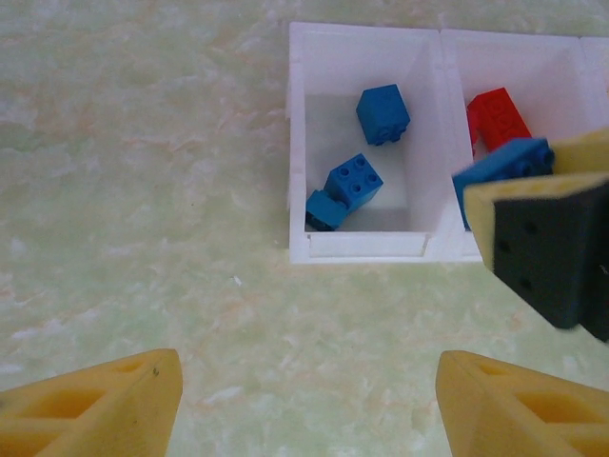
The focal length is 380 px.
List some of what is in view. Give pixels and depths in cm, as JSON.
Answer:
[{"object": "held blue lego", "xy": [500, 170], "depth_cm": 17.5}]

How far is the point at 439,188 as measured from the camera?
0.910 feet

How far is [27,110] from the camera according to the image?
1.085 feet

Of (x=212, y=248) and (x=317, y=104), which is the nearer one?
(x=212, y=248)

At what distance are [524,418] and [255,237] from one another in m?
0.273

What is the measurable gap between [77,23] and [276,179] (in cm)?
25.1

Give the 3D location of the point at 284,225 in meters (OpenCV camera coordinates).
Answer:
(-0.017, -0.003, 0.325)

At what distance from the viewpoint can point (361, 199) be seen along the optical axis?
29.9cm

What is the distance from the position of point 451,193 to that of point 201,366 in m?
0.227

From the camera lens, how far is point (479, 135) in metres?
0.362

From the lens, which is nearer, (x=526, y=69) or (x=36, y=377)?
(x=36, y=377)

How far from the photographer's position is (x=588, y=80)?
0.979 ft

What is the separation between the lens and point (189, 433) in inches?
10.86

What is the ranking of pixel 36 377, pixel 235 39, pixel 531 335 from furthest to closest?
pixel 235 39
pixel 531 335
pixel 36 377

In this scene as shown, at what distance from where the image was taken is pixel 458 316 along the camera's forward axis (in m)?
0.318

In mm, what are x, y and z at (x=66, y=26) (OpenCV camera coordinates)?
(-230, -195, 357)

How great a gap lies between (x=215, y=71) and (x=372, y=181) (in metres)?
0.190

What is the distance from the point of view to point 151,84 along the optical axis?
1.147 ft
